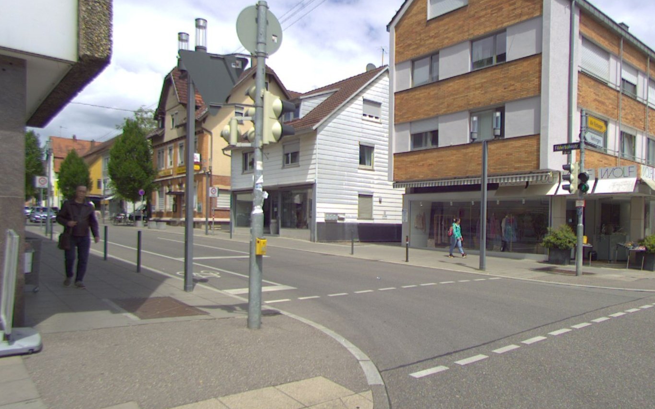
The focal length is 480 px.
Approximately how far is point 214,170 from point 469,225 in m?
21.3

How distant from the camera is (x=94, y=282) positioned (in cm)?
895

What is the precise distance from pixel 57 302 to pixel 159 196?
40772 millimetres

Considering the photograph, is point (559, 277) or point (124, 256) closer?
point (559, 277)

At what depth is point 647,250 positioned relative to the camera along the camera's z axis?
621 inches

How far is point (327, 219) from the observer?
25898mm

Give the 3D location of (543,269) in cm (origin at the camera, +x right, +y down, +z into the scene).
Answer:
(666, 192, 1430)

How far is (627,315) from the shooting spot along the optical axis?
732cm

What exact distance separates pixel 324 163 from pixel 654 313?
1957 centimetres

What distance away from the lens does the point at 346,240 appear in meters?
26.6

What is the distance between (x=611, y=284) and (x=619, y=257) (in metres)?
6.95

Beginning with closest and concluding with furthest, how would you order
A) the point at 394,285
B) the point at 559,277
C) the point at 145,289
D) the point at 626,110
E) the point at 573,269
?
the point at 145,289
the point at 394,285
the point at 559,277
the point at 573,269
the point at 626,110

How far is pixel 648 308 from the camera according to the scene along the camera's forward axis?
26.2ft

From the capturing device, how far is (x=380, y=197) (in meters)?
28.3

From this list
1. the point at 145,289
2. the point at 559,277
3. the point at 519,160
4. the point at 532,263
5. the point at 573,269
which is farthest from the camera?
the point at 519,160

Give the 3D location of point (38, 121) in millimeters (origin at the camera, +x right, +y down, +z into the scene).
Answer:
(-5096, -1405, 8811)

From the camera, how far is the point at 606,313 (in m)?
7.43

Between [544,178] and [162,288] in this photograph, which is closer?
[162,288]

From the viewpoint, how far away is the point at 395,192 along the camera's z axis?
29089 mm

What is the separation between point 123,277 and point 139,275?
20.3 inches

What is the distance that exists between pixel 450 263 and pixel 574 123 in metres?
7.14

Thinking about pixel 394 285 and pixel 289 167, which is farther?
pixel 289 167

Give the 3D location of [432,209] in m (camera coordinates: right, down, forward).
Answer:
(5.28, 0.24, 23.73)
